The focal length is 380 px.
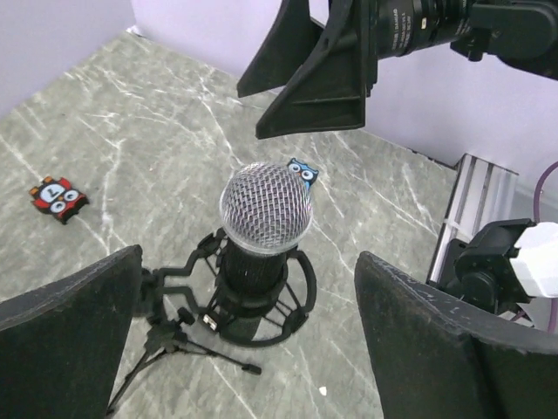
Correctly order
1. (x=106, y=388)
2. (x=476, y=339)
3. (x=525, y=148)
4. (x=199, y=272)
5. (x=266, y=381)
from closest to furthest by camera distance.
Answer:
(x=476, y=339)
(x=106, y=388)
(x=266, y=381)
(x=199, y=272)
(x=525, y=148)

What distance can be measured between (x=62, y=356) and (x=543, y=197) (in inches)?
29.27

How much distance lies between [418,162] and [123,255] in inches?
23.93

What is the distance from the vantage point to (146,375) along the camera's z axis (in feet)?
1.364

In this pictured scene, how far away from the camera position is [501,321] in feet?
0.276

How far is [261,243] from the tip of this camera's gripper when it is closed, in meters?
0.054

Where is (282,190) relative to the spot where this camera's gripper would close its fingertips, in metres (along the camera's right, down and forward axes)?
(0.014, -0.029, 0.058)

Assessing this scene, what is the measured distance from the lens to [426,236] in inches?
22.46

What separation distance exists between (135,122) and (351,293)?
1.448ft

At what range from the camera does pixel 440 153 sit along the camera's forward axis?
27.31 inches

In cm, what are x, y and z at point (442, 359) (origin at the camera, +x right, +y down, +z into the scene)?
(3.4, 3.1, 7.8)

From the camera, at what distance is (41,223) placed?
0.500m

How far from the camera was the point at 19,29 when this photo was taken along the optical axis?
1.855 feet

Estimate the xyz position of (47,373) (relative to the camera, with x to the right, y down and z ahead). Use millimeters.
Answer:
(-53, 37, 83)

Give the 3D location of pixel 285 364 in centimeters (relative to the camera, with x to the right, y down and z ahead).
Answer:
(0.8, 18.3, 44.3)

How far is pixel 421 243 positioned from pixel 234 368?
12.63 inches

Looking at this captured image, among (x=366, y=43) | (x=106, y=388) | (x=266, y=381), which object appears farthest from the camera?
(x=266, y=381)

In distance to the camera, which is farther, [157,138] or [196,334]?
[157,138]

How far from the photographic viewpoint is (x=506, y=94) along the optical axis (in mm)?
576

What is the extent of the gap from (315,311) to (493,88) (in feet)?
1.406

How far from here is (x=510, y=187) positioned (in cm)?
64.3

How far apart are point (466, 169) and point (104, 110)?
62.9 centimetres

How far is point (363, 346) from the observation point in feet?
1.533

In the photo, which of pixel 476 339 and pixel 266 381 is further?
pixel 266 381

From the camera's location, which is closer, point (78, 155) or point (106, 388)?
point (106, 388)

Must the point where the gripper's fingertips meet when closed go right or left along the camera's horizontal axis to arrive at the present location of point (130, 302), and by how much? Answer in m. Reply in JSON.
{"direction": "left", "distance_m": 0.042}

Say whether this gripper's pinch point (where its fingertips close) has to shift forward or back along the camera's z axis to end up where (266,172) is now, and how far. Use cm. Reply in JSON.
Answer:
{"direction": "forward", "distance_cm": 6.2}
